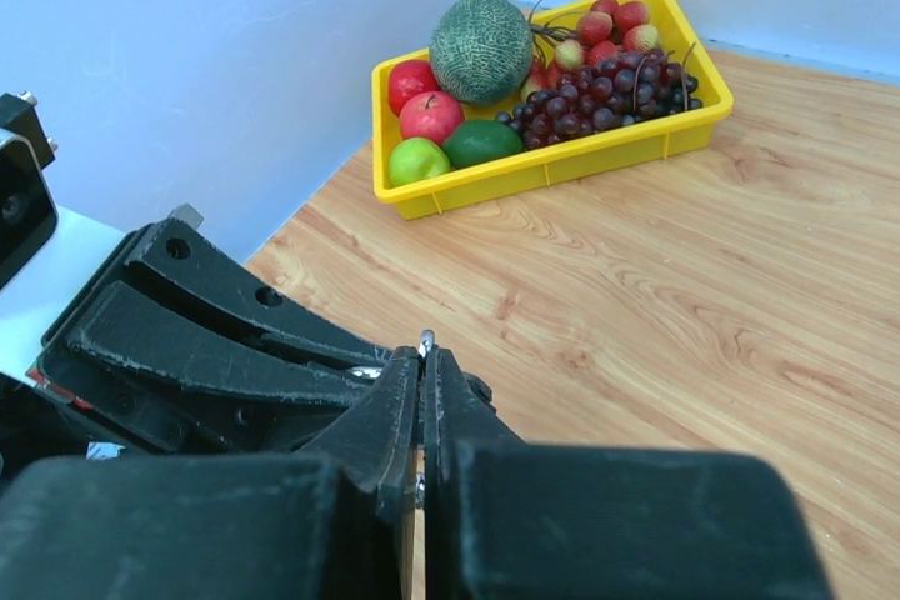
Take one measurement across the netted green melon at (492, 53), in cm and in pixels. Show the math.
True size ≈ 11.7 cm
Endpoints: (430, 53), (533, 53)
Apparent size = 533 - 430 = 103 px
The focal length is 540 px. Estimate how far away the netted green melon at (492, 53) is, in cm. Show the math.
Distance = focal length · true size / apparent size = 540 · 11.7 / 103 = 61.3 cm
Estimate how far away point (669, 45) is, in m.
0.600
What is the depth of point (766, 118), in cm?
56.6
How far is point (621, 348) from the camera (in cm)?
48.4
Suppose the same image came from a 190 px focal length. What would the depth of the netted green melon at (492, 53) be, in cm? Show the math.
Distance = focal length · true size / apparent size = 190 · 11.7 / 103 = 21.6 cm
